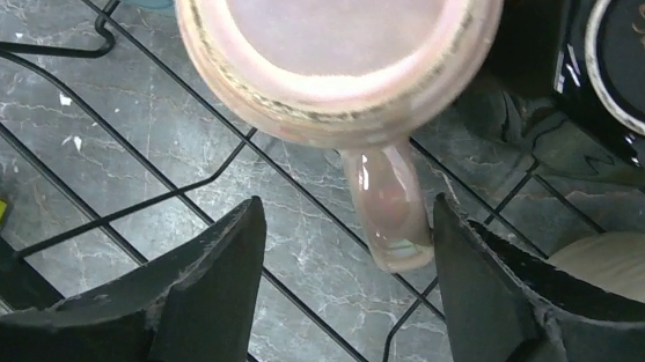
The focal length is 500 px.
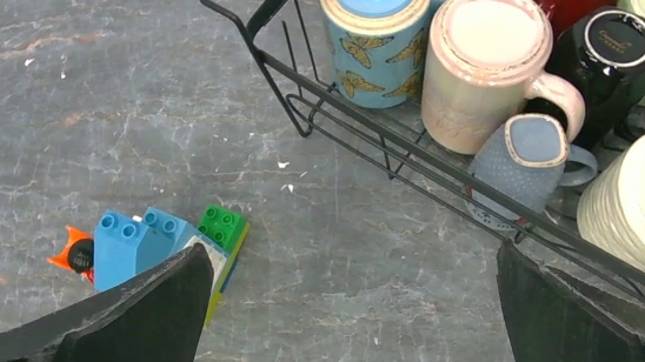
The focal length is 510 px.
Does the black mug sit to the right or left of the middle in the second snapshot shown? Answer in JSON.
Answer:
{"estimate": "right"}
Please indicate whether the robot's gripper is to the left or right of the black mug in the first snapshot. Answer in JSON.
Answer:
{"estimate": "left"}
